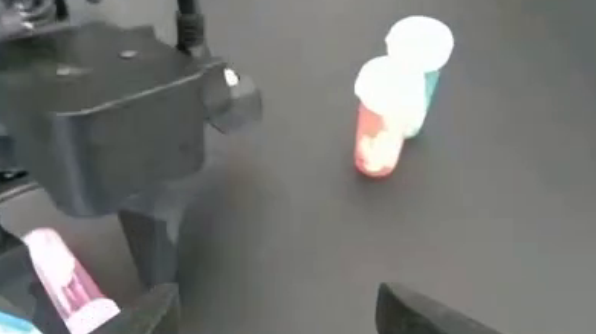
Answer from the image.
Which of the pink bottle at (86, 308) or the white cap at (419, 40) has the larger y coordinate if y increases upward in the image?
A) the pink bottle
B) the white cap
B)
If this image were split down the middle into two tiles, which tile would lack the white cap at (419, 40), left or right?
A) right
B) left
B)
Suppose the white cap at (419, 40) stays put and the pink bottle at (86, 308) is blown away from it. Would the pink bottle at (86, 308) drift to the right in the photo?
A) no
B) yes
A)
